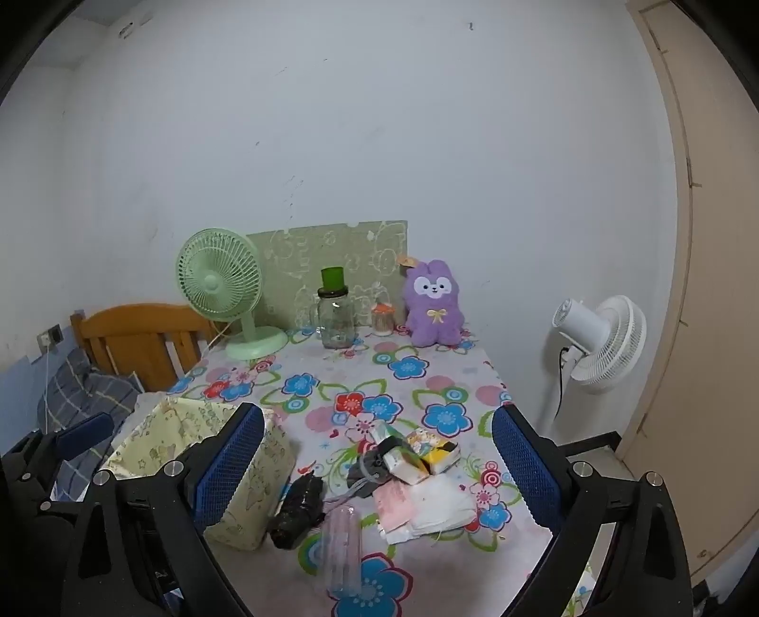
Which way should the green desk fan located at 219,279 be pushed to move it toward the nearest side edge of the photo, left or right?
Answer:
Left
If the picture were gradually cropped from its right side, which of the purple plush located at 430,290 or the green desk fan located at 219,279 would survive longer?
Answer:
The green desk fan
